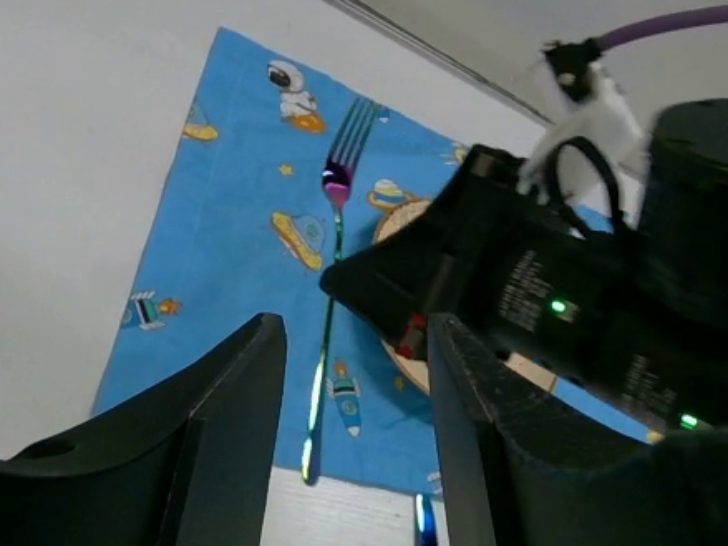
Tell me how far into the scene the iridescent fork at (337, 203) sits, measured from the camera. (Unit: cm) 54
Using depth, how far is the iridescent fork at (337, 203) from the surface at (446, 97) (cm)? 23
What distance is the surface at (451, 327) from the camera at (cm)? 13
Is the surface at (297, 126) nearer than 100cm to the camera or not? Yes.
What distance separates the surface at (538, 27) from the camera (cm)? 70
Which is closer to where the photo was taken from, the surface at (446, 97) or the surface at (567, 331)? surface at (567, 331)
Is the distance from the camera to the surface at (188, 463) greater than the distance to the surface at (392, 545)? No.
